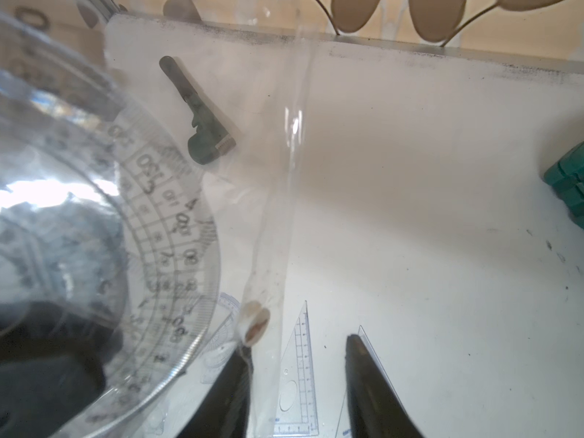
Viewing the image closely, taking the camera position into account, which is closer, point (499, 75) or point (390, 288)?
point (390, 288)

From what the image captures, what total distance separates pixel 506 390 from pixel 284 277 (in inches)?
9.07

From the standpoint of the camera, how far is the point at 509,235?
259 millimetres

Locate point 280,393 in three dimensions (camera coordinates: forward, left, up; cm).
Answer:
(25.9, 1.2, -17.0)

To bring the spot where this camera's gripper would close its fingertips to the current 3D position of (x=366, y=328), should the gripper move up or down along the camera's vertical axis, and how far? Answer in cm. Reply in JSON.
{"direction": "down", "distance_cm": 5.9}

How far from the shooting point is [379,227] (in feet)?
0.94

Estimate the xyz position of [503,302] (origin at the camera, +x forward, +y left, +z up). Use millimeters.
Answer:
(244, -211, -78)

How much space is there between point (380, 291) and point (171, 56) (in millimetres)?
499

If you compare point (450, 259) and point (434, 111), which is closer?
point (450, 259)

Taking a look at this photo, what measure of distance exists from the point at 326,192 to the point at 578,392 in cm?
28.8

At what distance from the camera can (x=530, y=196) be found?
265 mm

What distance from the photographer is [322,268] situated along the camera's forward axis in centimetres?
28.6

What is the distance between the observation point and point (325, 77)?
1.192ft

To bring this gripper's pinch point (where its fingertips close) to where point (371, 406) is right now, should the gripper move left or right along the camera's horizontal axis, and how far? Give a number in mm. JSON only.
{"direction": "right", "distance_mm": 20}

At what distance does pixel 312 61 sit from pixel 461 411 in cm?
43.8

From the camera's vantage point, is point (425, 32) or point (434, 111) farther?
point (425, 32)

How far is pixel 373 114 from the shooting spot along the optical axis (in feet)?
1.08

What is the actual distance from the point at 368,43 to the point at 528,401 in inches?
17.73

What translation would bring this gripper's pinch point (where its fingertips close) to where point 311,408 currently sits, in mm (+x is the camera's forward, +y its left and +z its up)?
(155, -19, -130)

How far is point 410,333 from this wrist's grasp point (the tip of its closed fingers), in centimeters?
20.6

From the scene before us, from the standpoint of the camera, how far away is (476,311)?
0.25m

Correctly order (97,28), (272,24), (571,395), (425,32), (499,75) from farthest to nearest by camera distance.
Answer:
(97,28) → (272,24) → (425,32) → (499,75) → (571,395)

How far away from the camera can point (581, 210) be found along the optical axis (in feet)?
0.79

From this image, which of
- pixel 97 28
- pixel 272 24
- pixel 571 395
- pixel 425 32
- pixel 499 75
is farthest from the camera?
pixel 97 28

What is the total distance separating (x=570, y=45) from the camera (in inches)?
12.27

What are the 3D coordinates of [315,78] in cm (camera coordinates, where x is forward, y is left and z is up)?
(36.6, -3.6, 19.8)

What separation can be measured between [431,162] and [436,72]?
0.424 feet
